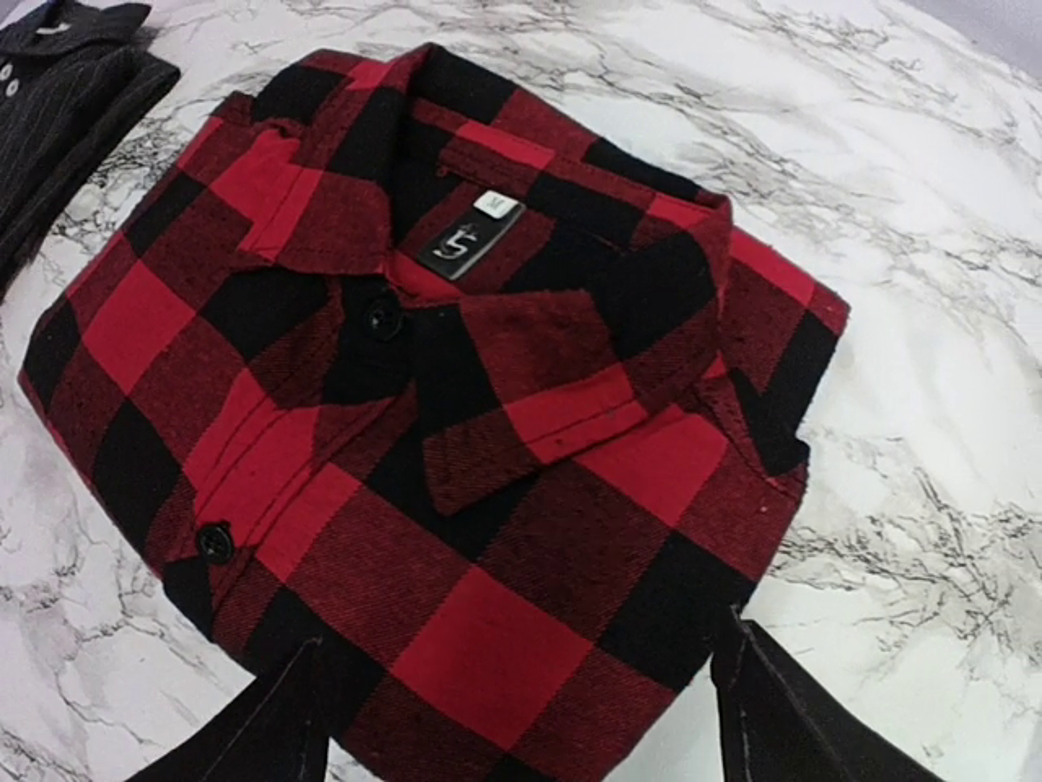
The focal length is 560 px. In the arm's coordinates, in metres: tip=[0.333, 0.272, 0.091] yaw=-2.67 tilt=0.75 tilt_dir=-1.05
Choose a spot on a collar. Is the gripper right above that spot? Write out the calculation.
Collar: at (529, 378)
Where the gripper would land: (520, 639)
Error right in the image ≈ 0.004 m
Error up in the image ≈ 0.069 m
Image right, in the arm's axes = (cos(yaw), sin(yaw)) = (cos(-2.67), sin(-2.67)) = (-0.891, -0.454)
Image up, in the arm's axes = (-sin(yaw), cos(yaw)) = (0.454, -0.891)
Move = error right × image right + error up × image up = 0.004 × (-0.891, -0.454) + 0.069 × (0.454, -0.891) = (0.028, -0.063) m
Target = tip + move = (0.333, 0.272) + (0.028, -0.063) = (0.361, 0.209) m
Distance to move = √(0.028² + (-0.063)²) = 0.069 m
Lined up (within 0.02 m)? 0.069 ≥ 0.02, so no
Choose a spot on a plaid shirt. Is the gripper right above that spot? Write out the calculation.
Plaid shirt: at (508, 479)
Where the gripper would land: (520, 639)
Error right in the image ≈ -0.002 m
Error up in the image ≈ 0.042 m
Image right, in the arm's axes = (cos(yaw), sin(yaw)) = (cos(-2.67), sin(-2.67)) = (-0.891, -0.454)
Image up, in the arm's axes = (-sin(yaw), cos(yaw)) = (0.454, -0.891)
Move = error right × image right + error up × image up = -0.002 × (-0.891, -0.454) + 0.042 × (0.454, -0.891) = (0.021, -0.037) m
Target = tip + move = (0.333, 0.272) + (0.021, -0.037) = (0.354, 0.235) m
Distance to move = √(0.021² + (-0.037)²) = 0.043 m
Lined up (within 0.02 m)? 0.043 ≥ 0.02, so no
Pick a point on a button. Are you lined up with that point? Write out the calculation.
Button: at (381, 321)
Where the gripper would land: (520, 639)
Error right in the image ≈ -0.039 m
Error up in the image ≈ 0.088 m
Image right, in the arm's axes = (cos(yaw), sin(yaw)) = (cos(-2.67), sin(-2.67)) = (-0.891, -0.454)
Image up, in the arm's axes = (-sin(yaw), cos(yaw)) = (0.454, -0.891)
Move = error right × image right + error up × image up = -0.039 × (-0.891, -0.454) + 0.088 × (0.454, -0.891) = (0.075, -0.061) m
Target = tip + move = (0.333, 0.272) + (0.075, -0.061) = (0.408, 0.211) m
Distance to move = √(0.075² + (-0.061)²) = 0.097 m
Lined up (within 0.02 m)? 0.097 ≥ 0.02, so no
